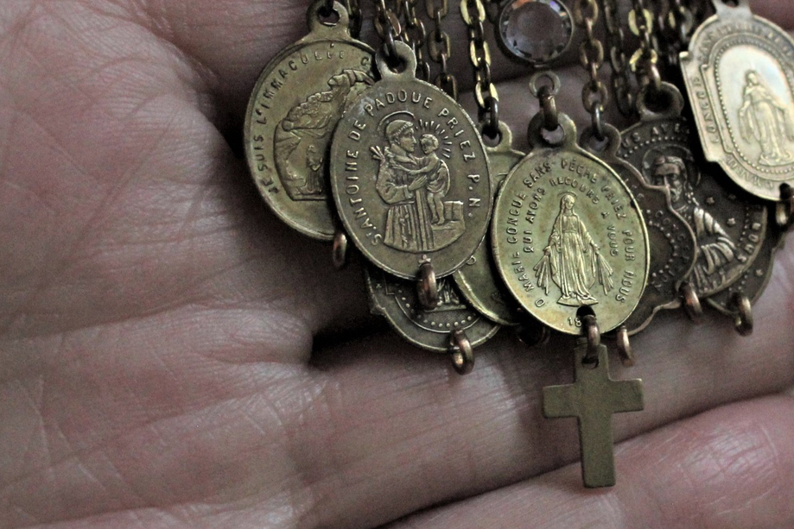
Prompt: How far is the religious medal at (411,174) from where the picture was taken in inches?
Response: Approximately 7.0 inches

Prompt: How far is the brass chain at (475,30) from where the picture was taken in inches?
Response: Approximately 7.4 inches

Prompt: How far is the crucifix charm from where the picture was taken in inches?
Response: Approximately 7.0 inches

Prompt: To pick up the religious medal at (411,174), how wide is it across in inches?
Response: Approximately 0.6 inches

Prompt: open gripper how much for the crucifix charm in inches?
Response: Approximately 0.4 inches

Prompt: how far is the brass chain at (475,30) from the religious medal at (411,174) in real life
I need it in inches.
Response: Approximately 0.7 inches

